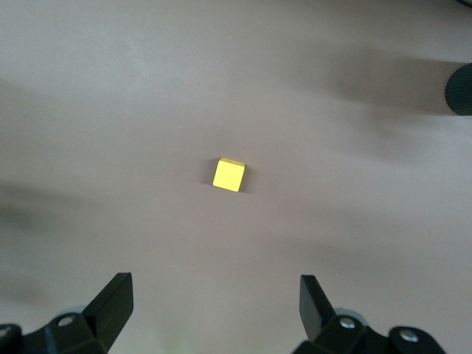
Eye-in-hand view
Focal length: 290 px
the block depth from viewpoint (inches) = 21
the block span across (inches) = 2
